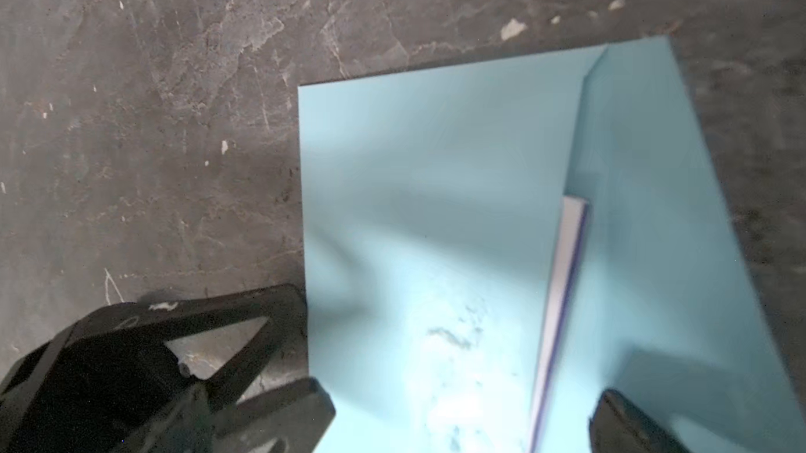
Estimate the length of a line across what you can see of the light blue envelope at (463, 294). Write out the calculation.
True size ≈ 14.0 cm
Edges: (308, 301), (749, 284)
Apparent size = √((749 - 308)² + (301 - 284)²) = 441 px
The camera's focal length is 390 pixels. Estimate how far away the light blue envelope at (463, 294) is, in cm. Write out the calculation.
Distance from the camera = focal length · true size / apparent size = 390 · 14.0 / 441 = 12.4 cm
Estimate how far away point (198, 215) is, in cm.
19.9
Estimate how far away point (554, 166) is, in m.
0.108
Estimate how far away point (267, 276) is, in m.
0.176
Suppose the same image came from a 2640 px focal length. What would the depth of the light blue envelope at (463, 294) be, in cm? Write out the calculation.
Distance from the camera = focal length · true size / apparent size = 2640 · 14.0 / 441 = 83.8 cm
